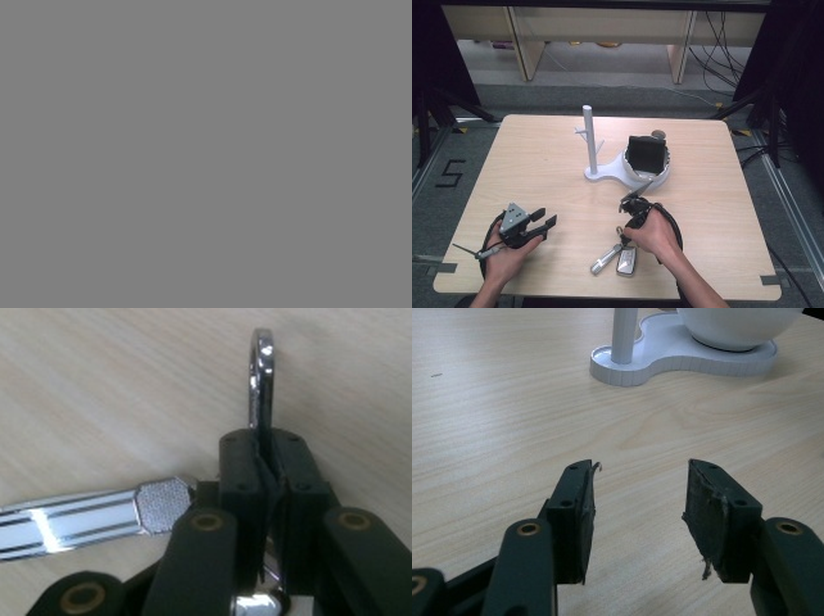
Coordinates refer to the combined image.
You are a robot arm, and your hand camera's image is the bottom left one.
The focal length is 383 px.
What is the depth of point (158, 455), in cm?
12.9
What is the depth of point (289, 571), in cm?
7.7
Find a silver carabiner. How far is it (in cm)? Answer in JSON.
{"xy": [260, 373], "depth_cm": 10.0}
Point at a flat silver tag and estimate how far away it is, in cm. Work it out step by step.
Pixel: (63, 520)
Edges: (79, 495), (88, 543)
Apparent size = sqrt((88 - 79)**2 + (543 - 495)**2) = 49 px
True size ~ 1.8 cm
Depth = focal length * true size / apparent size = 383 * 1.8 / 49 = 14.1 cm
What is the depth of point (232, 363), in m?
0.12
